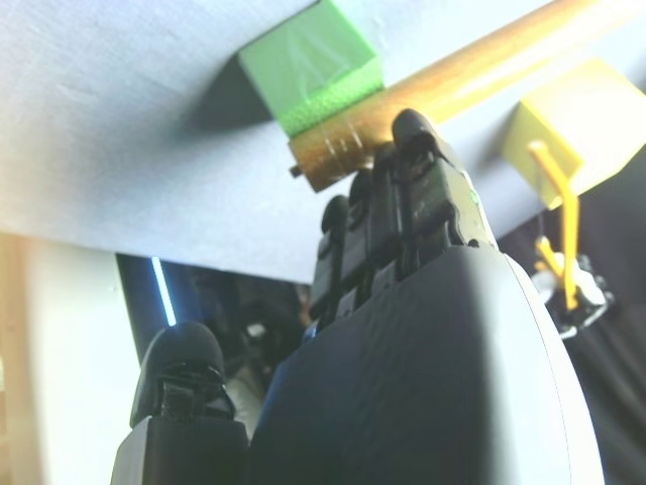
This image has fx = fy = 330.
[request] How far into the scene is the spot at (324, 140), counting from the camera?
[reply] 7.2 in
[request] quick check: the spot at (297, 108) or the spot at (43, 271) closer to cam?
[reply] the spot at (297, 108)
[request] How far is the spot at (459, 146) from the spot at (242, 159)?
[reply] 10.9 in
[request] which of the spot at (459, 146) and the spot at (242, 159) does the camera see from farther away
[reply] the spot at (459, 146)
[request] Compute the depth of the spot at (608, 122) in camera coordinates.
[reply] 14.7 in
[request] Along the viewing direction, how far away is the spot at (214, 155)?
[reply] 10.6 in
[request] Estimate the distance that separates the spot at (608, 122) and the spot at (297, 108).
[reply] 15.0 in
